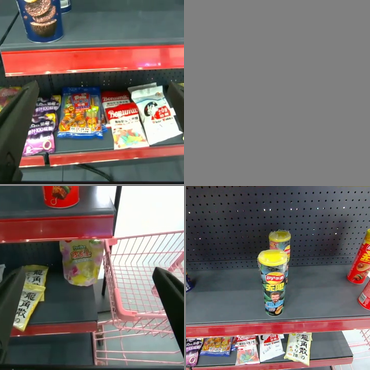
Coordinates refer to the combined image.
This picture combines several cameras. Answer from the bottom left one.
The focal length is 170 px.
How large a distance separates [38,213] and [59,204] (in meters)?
0.04

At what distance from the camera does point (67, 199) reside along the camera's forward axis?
28.3 cm

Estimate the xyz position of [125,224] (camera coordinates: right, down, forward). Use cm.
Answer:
(42.0, -68.1, 220.5)

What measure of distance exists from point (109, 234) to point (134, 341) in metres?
0.91

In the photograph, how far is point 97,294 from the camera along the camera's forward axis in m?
1.24

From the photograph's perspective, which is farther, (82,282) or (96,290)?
(96,290)

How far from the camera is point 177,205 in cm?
257.3

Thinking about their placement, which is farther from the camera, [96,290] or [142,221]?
[142,221]

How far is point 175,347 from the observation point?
1.05 m

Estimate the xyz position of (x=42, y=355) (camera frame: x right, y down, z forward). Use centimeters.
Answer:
(-26.8, 42.0, 89.0)

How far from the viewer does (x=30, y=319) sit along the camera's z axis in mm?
597

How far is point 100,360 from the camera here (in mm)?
924

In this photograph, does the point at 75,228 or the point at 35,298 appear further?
the point at 35,298

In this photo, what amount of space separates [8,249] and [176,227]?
6.961 ft

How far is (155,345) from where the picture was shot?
3.451 feet

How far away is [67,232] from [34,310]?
1.391ft

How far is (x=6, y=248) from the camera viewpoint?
680 mm

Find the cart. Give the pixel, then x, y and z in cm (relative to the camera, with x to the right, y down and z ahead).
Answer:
(115, 299), at (5.7, 5.4, 42.5)
